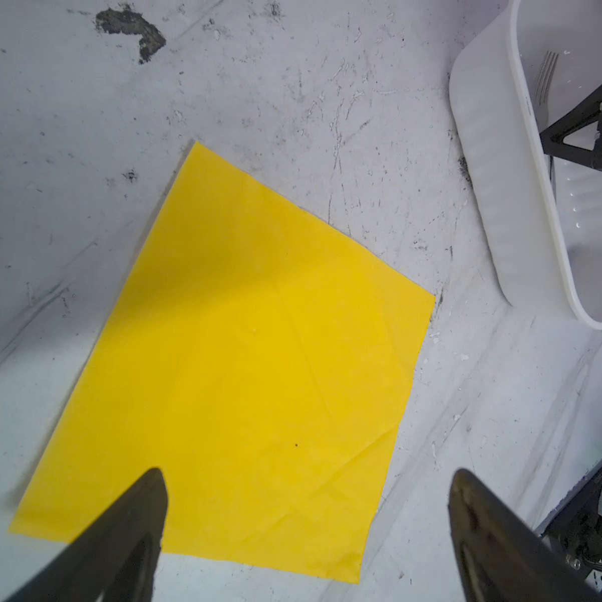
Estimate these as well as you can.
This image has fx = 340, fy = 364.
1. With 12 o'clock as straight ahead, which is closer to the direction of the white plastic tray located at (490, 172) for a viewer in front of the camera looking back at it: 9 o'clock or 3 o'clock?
9 o'clock
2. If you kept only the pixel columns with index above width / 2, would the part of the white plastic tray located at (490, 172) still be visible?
yes
